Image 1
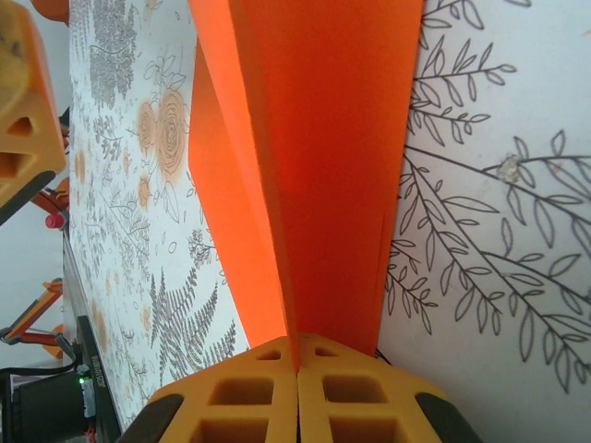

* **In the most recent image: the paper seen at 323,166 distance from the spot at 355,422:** 5.1 cm
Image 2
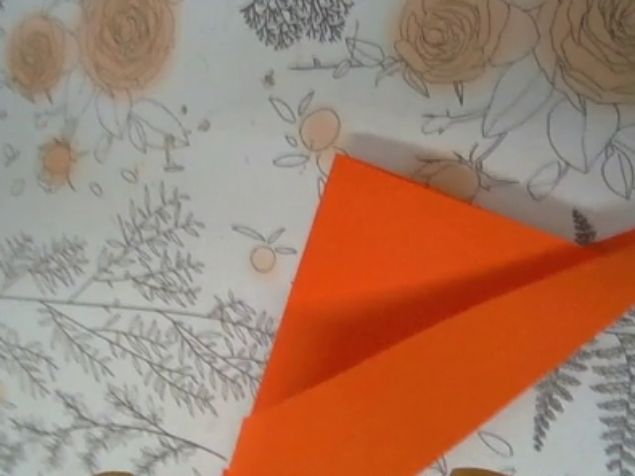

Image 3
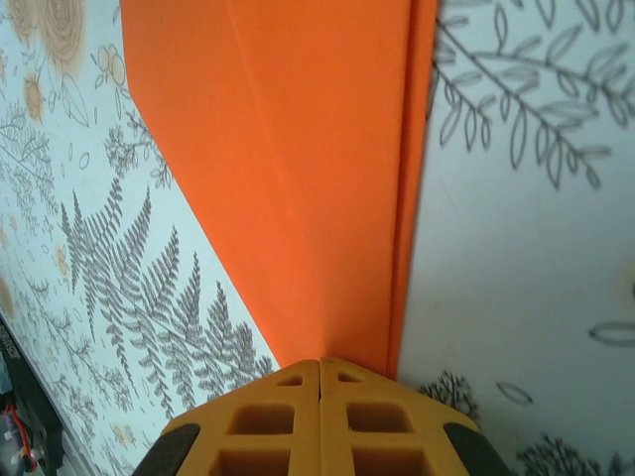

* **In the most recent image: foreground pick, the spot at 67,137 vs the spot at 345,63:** the spot at 345,63
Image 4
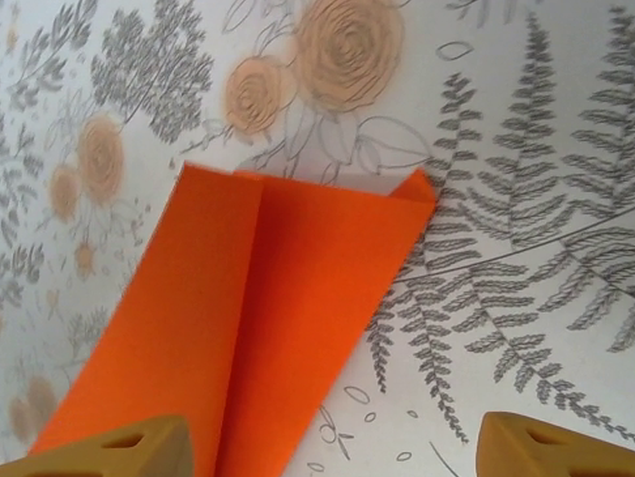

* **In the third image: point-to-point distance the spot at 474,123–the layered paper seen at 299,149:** 3.6 cm
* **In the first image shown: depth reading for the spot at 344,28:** 7.5 cm
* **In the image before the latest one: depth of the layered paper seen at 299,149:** 8.3 cm
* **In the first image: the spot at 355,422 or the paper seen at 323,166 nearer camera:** the spot at 355,422
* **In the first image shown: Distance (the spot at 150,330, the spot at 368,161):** 20.1 cm
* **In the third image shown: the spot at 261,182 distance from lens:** 9.4 cm
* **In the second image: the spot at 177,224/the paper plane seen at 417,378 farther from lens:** the spot at 177,224
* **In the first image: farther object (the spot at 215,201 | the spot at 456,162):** the spot at 215,201
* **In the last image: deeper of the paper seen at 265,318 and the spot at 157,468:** the paper seen at 265,318
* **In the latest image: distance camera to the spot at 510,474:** 7.8 cm
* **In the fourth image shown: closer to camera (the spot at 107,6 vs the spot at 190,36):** the spot at 190,36
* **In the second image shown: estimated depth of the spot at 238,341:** 20.0 cm
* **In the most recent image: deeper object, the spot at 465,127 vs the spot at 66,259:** the spot at 66,259
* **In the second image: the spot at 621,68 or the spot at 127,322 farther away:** the spot at 127,322
